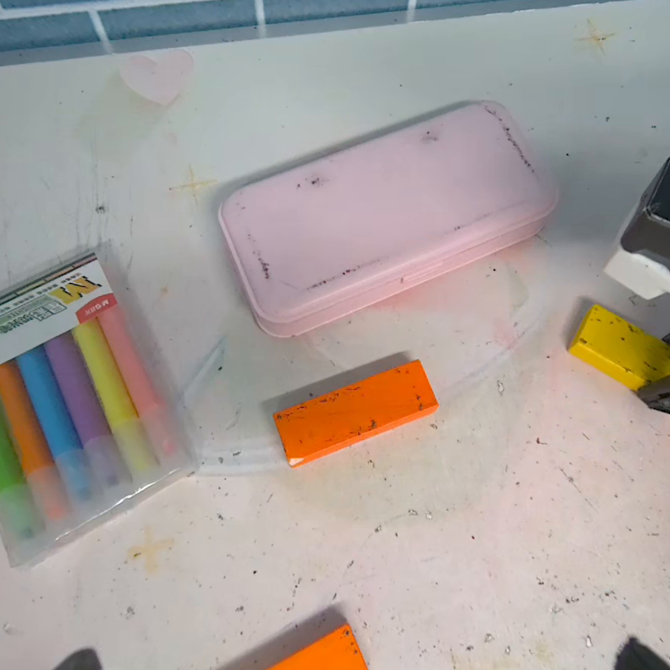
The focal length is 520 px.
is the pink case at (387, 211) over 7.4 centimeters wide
yes
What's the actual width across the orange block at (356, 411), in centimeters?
Approximately 3.0 centimeters.
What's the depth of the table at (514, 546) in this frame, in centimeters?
Depth: 28.1 centimeters.
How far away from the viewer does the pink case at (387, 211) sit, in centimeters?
Approximately 30.9 centimeters.
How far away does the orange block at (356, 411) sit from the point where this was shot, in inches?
Roughly 11.3 inches from the viewpoint.
